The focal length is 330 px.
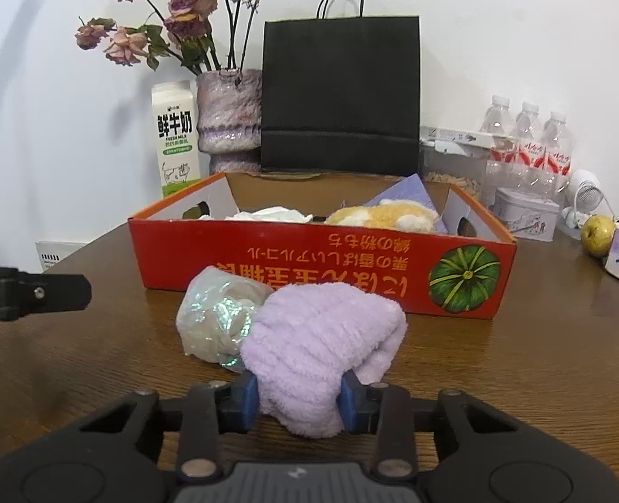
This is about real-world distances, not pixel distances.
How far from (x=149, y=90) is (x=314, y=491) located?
817 millimetres

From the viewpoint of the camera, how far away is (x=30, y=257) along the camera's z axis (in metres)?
0.988

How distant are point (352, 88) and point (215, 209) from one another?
10.77 inches

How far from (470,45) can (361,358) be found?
613 millimetres

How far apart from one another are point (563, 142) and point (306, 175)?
0.481m

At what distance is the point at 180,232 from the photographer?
0.852 feet

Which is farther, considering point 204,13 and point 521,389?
point 204,13

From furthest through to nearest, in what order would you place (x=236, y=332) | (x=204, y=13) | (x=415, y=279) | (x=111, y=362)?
(x=204, y=13), (x=415, y=279), (x=111, y=362), (x=236, y=332)

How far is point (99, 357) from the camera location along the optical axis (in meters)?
0.201

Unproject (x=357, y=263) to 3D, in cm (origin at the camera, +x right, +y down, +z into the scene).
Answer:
(3.5, 0.9, 24.6)

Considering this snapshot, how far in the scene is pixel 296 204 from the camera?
47.1 centimetres

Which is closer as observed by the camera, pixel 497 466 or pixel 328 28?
pixel 497 466

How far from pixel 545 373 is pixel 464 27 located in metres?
0.583

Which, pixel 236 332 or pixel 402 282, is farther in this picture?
pixel 402 282

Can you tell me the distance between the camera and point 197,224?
25.4 centimetres

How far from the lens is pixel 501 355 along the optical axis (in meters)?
0.206

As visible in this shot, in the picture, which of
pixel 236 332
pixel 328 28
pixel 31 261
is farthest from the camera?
pixel 31 261

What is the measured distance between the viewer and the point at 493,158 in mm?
489

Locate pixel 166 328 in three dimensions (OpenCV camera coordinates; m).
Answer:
(-0.112, 0.058, 0.238)

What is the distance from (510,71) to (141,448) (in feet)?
2.287

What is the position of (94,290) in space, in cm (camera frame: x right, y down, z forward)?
(-22.5, 3.5, 29.5)

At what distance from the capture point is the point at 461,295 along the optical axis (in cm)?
24.1

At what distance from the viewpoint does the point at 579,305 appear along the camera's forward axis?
0.268m
